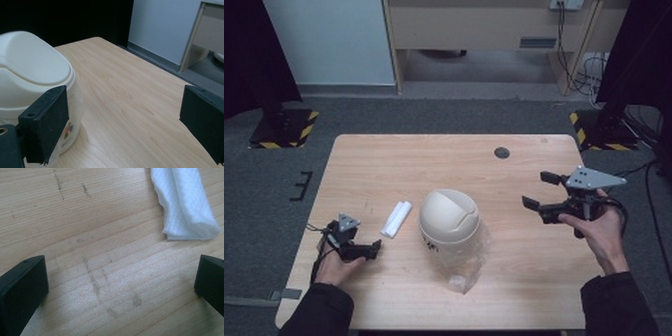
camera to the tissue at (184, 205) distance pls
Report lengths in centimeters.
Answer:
11.4 centimeters.
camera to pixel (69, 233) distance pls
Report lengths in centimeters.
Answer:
11.6 centimeters.
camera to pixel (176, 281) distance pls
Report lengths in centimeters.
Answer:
10.3 centimeters.
